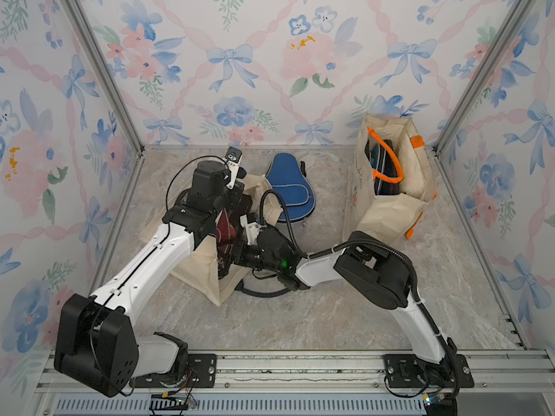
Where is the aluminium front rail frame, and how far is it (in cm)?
(233, 374), 76.5 cm
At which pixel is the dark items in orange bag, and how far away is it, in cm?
(381, 161), 93.2 cm
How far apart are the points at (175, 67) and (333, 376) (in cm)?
98.2
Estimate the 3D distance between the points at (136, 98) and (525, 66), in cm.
118.1
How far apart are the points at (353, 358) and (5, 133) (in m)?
0.926
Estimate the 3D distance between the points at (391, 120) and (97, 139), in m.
0.921
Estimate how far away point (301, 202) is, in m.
1.019
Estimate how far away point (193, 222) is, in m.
0.581
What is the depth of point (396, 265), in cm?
57.3
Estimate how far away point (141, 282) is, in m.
0.467
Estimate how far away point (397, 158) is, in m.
0.956
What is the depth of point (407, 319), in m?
0.585
